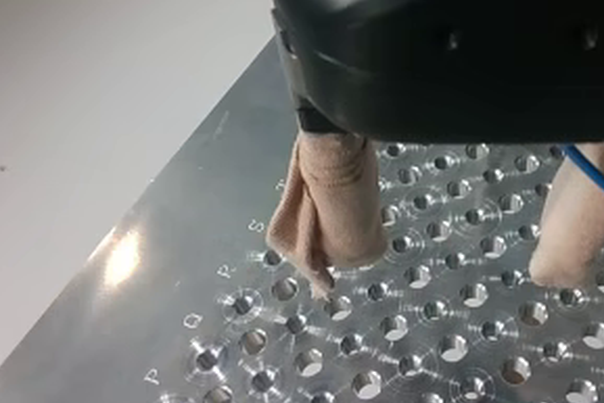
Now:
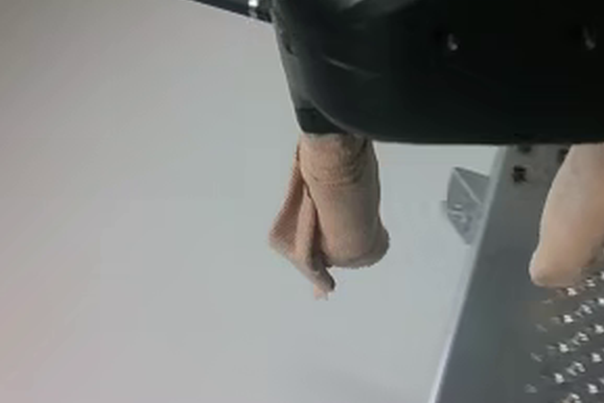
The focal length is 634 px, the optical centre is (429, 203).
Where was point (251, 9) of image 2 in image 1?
out of view
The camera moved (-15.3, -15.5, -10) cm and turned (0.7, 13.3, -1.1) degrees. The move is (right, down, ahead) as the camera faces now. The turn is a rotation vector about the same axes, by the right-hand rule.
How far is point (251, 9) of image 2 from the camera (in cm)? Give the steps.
In image 1: out of view, so can't triangulate
Depth: about 58.9 cm
